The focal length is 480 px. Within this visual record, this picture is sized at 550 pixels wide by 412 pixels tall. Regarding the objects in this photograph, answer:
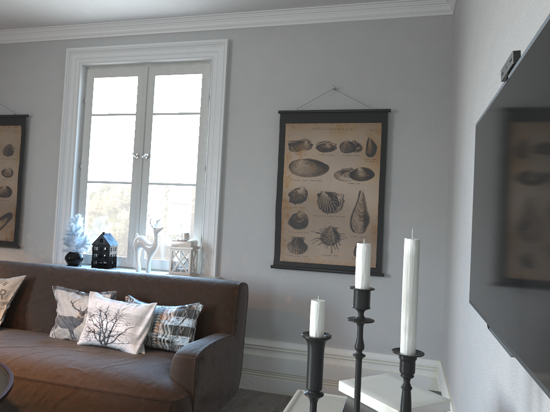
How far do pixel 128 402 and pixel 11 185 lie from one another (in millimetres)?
2627

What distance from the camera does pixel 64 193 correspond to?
3919 mm

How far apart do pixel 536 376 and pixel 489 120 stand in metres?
0.80

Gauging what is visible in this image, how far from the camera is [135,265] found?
12.4 feet

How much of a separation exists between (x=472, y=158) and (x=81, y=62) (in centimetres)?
327

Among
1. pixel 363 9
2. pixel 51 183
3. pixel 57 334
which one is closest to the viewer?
pixel 57 334

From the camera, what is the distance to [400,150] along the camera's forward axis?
324cm

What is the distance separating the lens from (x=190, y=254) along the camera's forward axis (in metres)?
3.43

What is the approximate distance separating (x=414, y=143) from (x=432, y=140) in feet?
0.39

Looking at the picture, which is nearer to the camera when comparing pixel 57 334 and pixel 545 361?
pixel 545 361

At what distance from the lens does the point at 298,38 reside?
11.4ft

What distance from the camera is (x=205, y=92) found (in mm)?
3690

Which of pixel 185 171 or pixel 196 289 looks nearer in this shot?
pixel 196 289

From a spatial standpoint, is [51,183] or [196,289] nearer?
[196,289]

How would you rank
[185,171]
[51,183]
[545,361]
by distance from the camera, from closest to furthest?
[545,361] < [185,171] < [51,183]

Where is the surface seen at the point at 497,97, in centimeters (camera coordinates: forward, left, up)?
(124, -58, 28)

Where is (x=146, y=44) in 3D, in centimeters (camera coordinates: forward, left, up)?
(376, 102, 125)

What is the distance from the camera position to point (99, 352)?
2.61 meters

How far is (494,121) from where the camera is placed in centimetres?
127

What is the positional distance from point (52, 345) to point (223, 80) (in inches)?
83.5

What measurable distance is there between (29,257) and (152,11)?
225 cm

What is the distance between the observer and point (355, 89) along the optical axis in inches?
132

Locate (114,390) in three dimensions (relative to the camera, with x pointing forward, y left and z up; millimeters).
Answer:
(2248, 757, -888)
